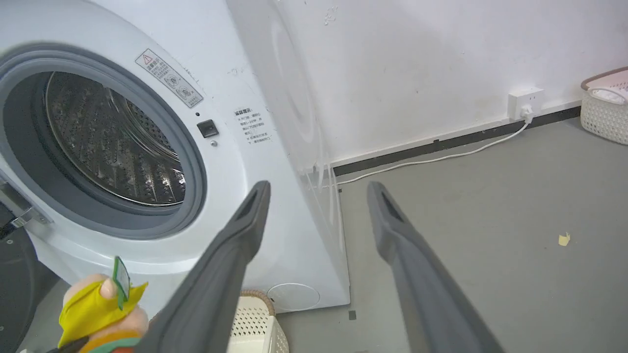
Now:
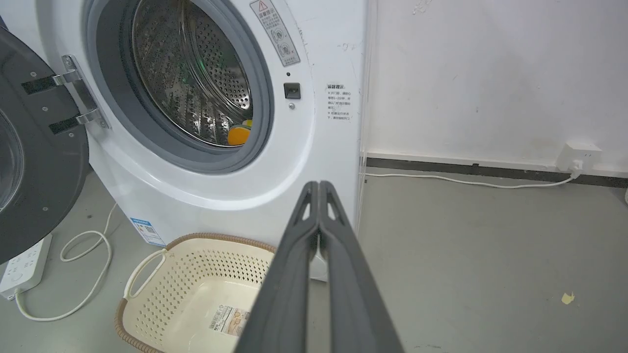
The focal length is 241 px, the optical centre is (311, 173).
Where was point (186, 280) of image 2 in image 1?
out of view
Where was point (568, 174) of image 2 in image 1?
[522, 121]
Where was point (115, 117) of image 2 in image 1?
[52, 209]
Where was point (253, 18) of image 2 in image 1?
[143, 72]
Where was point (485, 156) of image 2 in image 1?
[441, 130]
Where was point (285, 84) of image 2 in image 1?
[199, 124]
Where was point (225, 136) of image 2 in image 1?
[180, 192]
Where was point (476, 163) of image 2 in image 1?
[436, 140]
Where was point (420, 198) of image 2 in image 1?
[395, 190]
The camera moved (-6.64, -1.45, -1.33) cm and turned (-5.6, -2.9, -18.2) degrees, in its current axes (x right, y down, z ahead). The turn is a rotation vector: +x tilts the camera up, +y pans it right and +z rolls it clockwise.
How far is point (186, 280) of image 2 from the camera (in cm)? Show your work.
Match in image 1: out of view, so can't triangulate
Depth by eye: about 58.8 cm
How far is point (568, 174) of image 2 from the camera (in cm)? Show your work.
Match in image 1: (522, 121)
Lens distortion: too large to triangulate
Depth by eye: about 78.1 cm
